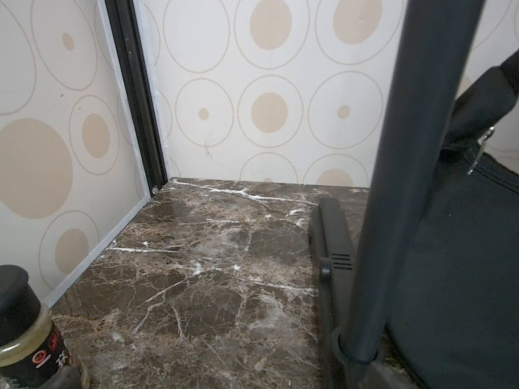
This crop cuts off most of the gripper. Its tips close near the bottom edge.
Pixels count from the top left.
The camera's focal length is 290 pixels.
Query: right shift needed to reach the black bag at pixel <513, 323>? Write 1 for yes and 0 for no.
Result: 1
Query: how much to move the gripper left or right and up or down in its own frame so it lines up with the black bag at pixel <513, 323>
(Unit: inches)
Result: Right 7.1 inches, then down 1.8 inches.
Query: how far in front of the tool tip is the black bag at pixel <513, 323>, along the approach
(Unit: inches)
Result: Approx. 2.7 inches.
